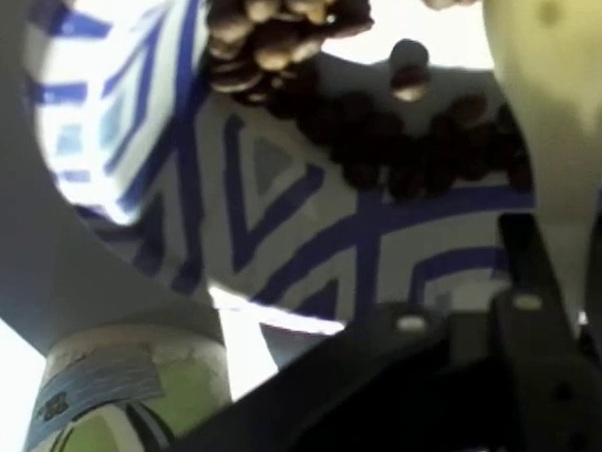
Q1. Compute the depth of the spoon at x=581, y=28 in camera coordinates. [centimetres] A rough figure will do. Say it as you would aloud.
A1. Thirteen centimetres.

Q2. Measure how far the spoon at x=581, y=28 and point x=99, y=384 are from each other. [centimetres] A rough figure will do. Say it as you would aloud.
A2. Nineteen centimetres.

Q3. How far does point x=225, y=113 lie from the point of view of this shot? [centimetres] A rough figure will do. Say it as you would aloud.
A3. Seventeen centimetres.

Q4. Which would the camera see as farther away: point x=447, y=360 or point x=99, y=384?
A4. Point x=99, y=384.

